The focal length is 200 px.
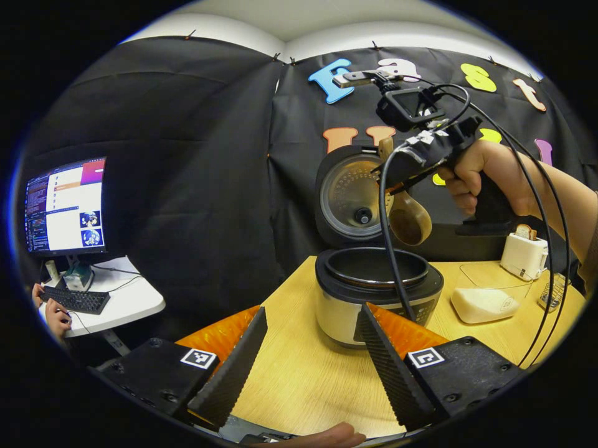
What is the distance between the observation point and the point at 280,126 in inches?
32.94

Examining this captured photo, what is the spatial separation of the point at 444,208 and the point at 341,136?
52.9cm

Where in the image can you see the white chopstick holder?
(522, 255)

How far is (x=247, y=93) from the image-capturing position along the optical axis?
0.745 meters

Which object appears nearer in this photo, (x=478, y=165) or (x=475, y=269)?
(x=478, y=165)

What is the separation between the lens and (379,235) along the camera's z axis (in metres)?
0.414

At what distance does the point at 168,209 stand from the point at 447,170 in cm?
83.1

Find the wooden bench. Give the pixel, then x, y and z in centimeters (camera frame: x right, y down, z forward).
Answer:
(300, 373), at (-0.5, 25.7, 22.0)

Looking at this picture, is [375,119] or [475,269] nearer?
[475,269]

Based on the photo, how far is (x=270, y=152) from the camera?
2.785ft

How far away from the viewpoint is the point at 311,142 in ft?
2.600

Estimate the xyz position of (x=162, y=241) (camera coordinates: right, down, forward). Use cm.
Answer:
(-54.6, 7.7, 64.6)

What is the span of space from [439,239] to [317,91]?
37.37 inches

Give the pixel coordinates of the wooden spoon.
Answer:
[410,221]

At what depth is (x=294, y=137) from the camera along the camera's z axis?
81.5cm

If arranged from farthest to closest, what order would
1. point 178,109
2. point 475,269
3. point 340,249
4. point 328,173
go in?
point 178,109 > point 475,269 > point 340,249 > point 328,173

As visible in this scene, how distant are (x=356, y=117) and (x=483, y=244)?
807mm

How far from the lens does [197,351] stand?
6.8 cm

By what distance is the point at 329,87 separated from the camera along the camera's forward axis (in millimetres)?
736

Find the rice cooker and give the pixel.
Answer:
[377,292]

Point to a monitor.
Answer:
(66, 205)

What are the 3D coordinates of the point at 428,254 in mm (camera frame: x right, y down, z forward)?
(508, 139, 648)
